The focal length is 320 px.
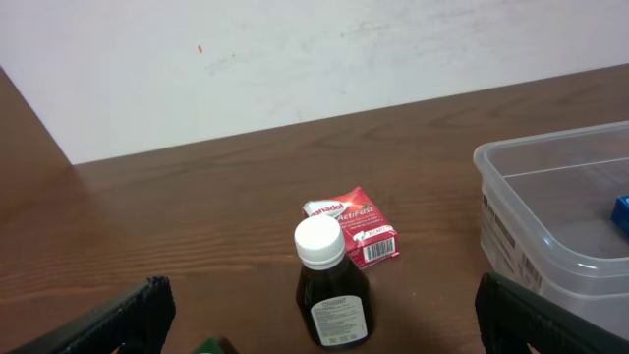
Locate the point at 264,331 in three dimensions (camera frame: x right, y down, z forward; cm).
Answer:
(-4.4, 13.0, 26.9)

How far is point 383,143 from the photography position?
49.7cm

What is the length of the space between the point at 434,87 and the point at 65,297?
618mm

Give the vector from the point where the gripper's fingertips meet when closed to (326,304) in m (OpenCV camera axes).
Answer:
(0.008, 0.050, 0.116)

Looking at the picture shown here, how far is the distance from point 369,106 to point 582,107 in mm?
326

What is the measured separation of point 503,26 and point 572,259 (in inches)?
19.37

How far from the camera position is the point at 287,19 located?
0.517 metres

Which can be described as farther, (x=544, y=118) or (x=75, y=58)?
(x=75, y=58)

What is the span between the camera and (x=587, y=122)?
436 mm

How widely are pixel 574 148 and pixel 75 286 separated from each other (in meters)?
0.515

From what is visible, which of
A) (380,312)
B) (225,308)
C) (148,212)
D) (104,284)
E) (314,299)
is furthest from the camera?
(148,212)

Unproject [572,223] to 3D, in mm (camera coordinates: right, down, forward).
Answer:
(239, 43, 295)

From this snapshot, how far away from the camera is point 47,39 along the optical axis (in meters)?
0.536

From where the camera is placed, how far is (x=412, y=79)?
569mm

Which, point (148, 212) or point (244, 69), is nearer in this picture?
point (148, 212)

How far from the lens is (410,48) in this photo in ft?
1.774

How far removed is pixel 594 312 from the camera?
0.586ft

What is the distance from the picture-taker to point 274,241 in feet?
1.181

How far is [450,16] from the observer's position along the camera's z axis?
513 millimetres

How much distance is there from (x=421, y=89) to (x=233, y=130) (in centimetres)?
36.3

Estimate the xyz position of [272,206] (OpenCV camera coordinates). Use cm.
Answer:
(-5.7, 3.8, 41.5)

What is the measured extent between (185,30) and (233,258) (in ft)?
1.303

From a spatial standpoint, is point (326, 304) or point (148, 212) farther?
point (148, 212)

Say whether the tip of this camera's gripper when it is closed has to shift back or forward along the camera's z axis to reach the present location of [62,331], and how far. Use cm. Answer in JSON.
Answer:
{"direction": "back", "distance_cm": 3.3}

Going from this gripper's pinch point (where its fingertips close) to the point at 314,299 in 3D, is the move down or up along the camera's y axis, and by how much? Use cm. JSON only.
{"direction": "down", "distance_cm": 4.6}

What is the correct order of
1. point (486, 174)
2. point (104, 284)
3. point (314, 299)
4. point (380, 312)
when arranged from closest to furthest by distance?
1. point (314, 299)
2. point (486, 174)
3. point (380, 312)
4. point (104, 284)

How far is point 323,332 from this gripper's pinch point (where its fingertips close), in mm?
155
